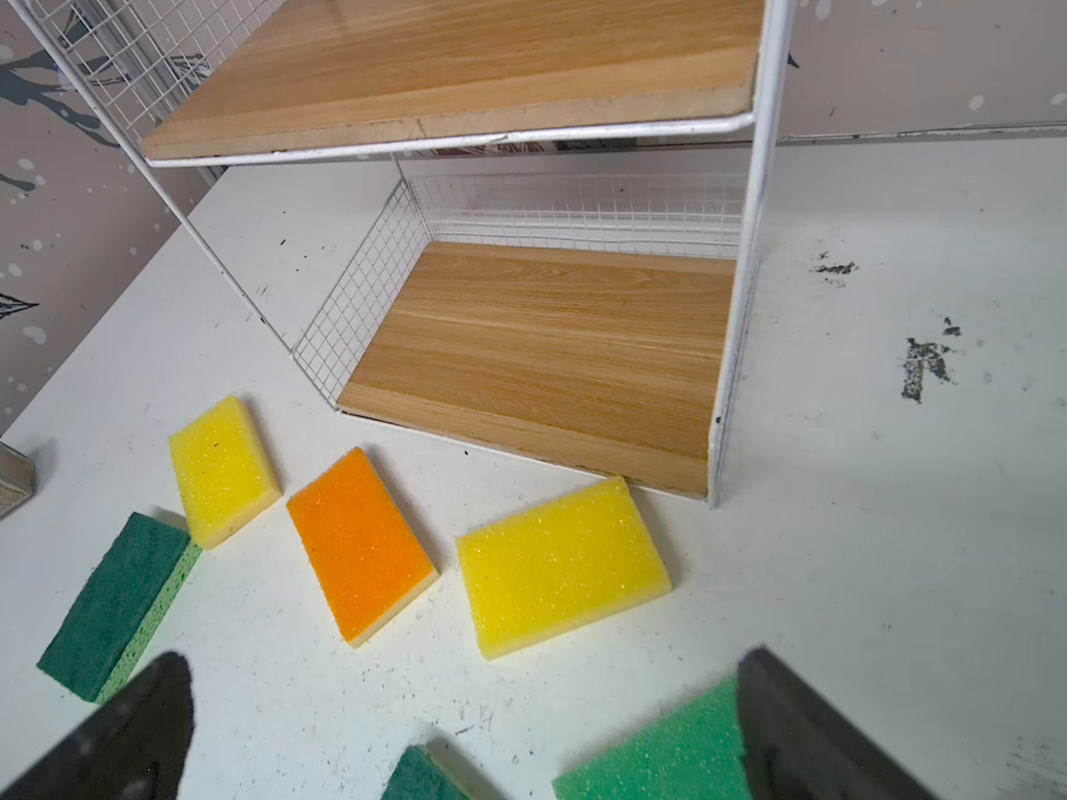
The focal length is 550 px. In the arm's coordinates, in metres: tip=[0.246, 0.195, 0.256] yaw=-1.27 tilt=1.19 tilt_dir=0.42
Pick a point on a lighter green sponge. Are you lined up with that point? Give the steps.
Lighter green sponge: pixel (659, 780)
Spot straight below the gripper: (595, 793)
Offset right in the picture ≈ 0.031 m
Offset up in the picture ≈ 0.004 m
Picture right, in the arm's axes = (cos(yaw), sin(yaw)) = (cos(-1.27), sin(-1.27)) = (0.296, -0.955)
Picture up, in the arm's axes = (-sin(yaw), cos(yaw)) = (0.955, 0.296)
Move = offset right × picture right + offset up × picture up = 0.031 × (0.296, -0.955) + 0.004 × (0.955, 0.296) = (0.013, -0.028) m
Target = tip + move = (0.246, 0.195) + (0.013, -0.028) = (0.259, 0.167) m
Length of the move = √(0.013² + (-0.028)²) = 0.031 m
Lined up (within 0.02 m)? 0.031 ≥ 0.02, so no
